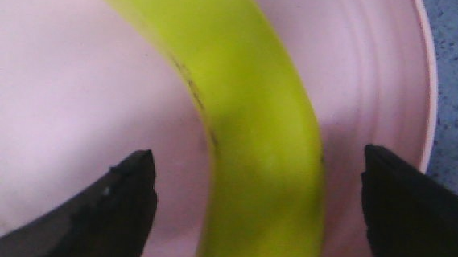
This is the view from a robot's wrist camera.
Carrying the banana located at <241, 115> to the plate located at <80, 67> means a horizontal move to the left in the frame.
the on-screen vertical direction for getting the banana located at <241, 115> to the plate located at <80, 67> is up
